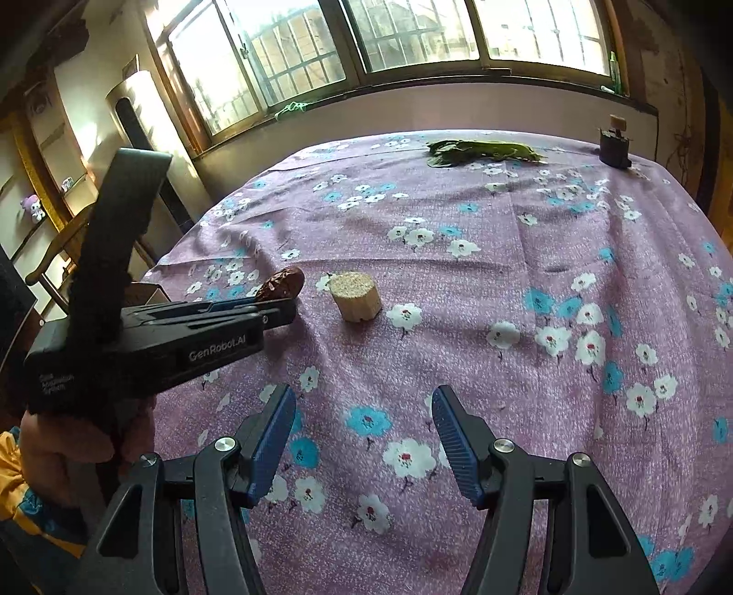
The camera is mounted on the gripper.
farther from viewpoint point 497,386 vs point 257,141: Point 257,141
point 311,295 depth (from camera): 239 mm
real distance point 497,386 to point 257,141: 1796 mm
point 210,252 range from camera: 387 mm
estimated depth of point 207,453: 67 mm
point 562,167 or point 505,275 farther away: Point 562,167
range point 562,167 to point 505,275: 282 mm
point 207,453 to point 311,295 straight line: 181 mm
